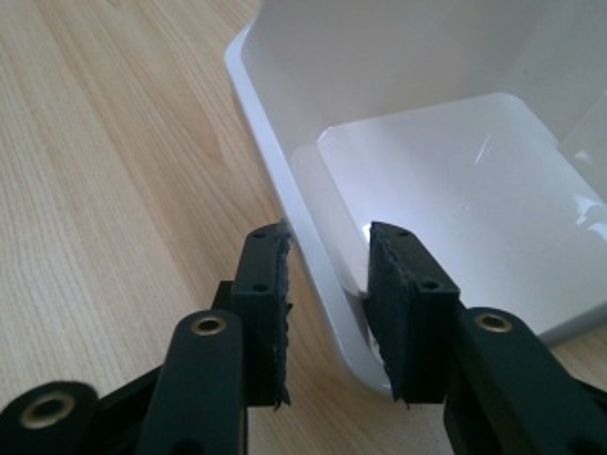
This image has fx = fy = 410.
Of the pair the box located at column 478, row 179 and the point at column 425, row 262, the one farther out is the box located at column 478, row 179.
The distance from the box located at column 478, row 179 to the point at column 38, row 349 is 19 centimetres.
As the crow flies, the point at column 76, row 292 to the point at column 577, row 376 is 18 centimetres.
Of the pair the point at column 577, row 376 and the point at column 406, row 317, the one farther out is the point at column 577, row 376.
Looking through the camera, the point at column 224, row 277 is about 16 centimetres away.
